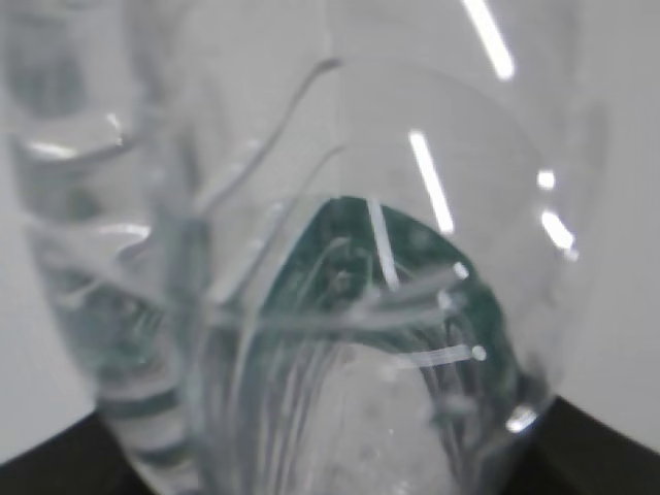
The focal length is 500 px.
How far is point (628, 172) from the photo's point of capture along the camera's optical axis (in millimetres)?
274

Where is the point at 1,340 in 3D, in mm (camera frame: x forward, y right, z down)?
(342, -222, 75)

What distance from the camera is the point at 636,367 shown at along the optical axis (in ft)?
0.820

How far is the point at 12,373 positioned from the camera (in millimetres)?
337

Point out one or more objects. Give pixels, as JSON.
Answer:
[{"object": "clear ribbed bottle", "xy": [310, 341]}]

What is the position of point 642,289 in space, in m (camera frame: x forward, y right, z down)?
(0.258, 0.157, 0.030)

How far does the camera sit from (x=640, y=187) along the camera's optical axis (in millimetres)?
270

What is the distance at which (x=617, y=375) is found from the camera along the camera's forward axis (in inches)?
9.93

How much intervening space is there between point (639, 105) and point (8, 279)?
0.403 meters

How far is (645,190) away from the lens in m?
0.268

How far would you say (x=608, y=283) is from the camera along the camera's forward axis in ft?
0.862

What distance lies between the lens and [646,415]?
24.2 centimetres
